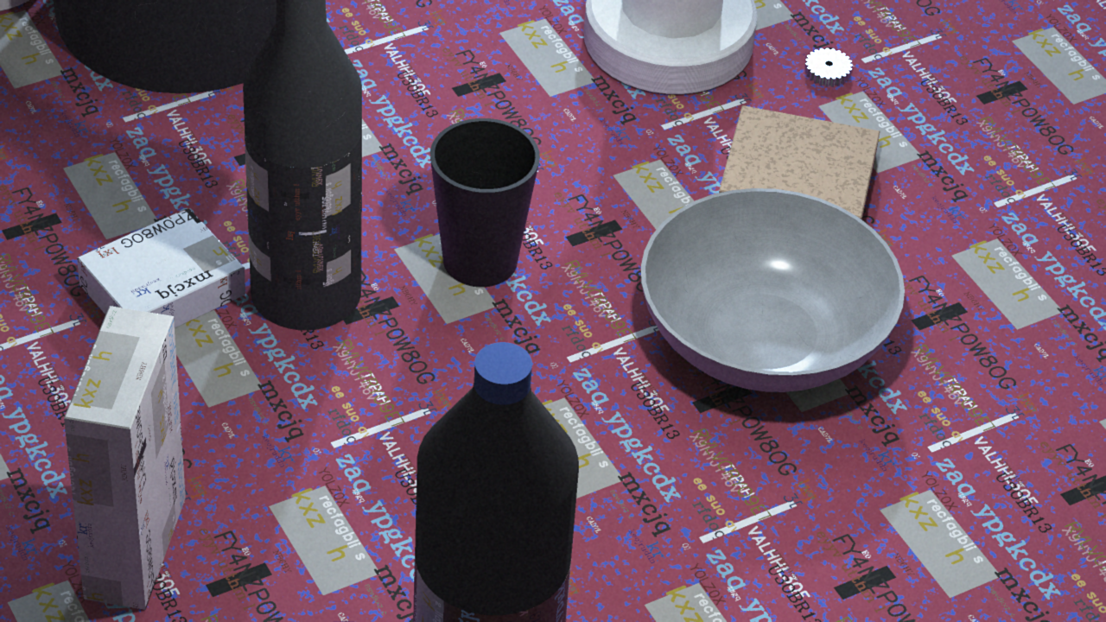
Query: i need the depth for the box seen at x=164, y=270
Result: 1.90 m
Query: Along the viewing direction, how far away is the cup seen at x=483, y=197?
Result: 1.87 m
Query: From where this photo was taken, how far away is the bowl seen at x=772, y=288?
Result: 1.95 m
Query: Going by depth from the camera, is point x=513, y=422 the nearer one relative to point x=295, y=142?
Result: yep
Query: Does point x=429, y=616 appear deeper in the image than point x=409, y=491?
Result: nope
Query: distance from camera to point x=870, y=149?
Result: 2.03 m
